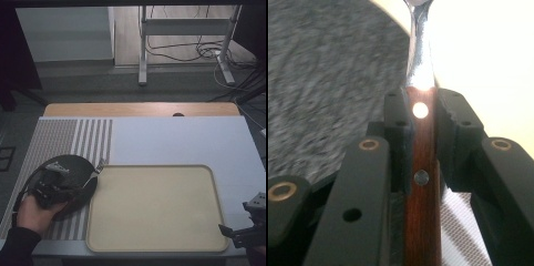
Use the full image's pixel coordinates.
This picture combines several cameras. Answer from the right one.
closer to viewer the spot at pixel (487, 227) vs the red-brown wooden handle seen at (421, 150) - the spot at pixel (487, 227)
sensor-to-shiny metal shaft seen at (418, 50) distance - 10.7 cm
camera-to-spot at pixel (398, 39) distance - 15.4 cm
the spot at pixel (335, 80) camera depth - 14.9 cm
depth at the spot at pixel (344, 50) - 15.1 cm
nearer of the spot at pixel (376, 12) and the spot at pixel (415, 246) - the spot at pixel (415, 246)
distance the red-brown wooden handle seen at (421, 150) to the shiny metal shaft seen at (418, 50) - 4.5 cm
